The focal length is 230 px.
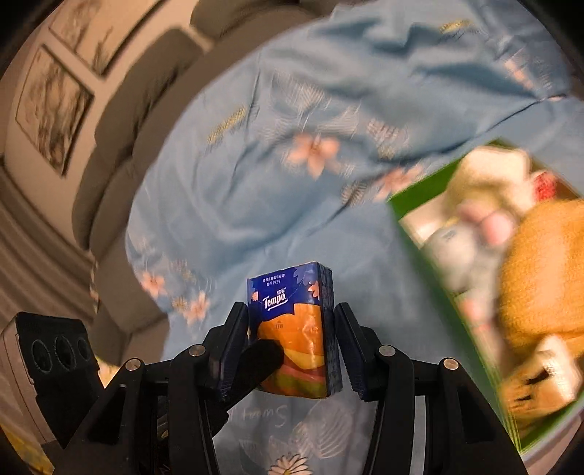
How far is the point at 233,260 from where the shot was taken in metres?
0.535

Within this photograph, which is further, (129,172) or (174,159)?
(129,172)

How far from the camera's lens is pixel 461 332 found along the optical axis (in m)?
0.127

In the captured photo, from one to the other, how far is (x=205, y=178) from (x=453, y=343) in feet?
1.628

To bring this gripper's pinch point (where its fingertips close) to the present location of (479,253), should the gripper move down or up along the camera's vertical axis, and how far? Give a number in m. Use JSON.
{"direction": "up", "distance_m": 0.033}

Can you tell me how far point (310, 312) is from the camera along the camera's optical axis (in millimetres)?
108

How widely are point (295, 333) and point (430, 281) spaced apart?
155 millimetres

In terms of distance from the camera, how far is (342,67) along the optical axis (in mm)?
269

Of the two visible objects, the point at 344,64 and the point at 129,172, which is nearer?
the point at 344,64

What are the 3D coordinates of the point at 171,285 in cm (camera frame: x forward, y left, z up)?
(60.5, 35.9, -11.0)

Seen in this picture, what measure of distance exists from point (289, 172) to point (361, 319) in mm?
278

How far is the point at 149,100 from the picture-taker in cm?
49.4

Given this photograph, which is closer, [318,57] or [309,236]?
[318,57]

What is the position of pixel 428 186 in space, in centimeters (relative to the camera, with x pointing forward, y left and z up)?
(21.9, -16.0, 7.3)

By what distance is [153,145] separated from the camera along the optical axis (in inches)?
20.85

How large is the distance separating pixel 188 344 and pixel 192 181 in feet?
1.288

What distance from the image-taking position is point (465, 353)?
0.428 ft

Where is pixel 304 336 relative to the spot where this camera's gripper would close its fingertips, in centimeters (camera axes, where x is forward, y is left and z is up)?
(-2.4, -0.6, -0.6)

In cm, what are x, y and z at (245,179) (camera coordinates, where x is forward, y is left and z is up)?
(41.9, 8.8, 13.6)

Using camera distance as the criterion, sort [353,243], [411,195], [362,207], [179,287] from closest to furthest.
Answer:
[411,195] < [353,243] < [362,207] < [179,287]

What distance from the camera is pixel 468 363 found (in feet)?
0.414

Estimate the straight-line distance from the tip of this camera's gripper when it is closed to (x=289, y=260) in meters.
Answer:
0.304

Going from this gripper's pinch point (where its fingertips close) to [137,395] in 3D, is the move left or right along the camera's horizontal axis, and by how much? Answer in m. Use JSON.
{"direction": "left", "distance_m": 0.052}

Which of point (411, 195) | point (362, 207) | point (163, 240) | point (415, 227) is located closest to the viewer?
point (411, 195)

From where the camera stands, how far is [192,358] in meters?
0.073

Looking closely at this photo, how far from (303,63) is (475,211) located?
13.53 inches
